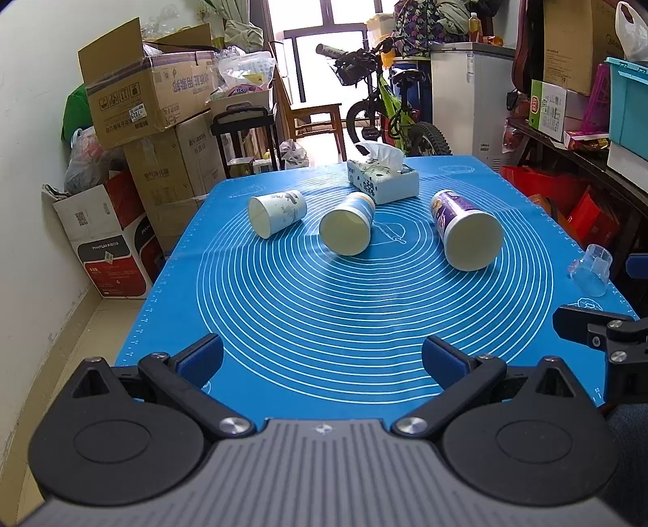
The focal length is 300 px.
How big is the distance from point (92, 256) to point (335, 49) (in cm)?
143.9

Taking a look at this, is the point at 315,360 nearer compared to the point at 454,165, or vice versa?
the point at 315,360

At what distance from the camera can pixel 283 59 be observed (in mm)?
2217

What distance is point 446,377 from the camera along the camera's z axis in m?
0.11

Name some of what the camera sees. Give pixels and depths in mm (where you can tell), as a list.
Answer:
- purple cup (466, 235): 326 mm
- white patterned cup (278, 213): 444 mm
- bicycle (389, 106)
- tissue box (383, 178): 489 mm
- blue mat (365, 324): 310 mm
- blue-and-orange cup (347, 228): 384 mm

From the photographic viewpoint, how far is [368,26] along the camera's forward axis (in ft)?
7.03

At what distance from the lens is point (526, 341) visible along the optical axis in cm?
25.4

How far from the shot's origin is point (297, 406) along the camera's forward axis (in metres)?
0.24

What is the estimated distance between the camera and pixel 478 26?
1.00m

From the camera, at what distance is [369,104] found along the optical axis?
1463mm

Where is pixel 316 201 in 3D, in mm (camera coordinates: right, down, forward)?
(-14, -118, 555)

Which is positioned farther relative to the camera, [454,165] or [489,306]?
[454,165]

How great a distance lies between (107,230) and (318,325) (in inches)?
38.65

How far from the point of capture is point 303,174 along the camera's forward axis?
0.68 meters

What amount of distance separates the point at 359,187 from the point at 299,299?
298 millimetres

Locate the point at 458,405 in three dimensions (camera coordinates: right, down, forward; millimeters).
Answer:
(34, 35, 65)

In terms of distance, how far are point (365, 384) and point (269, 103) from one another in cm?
87.2
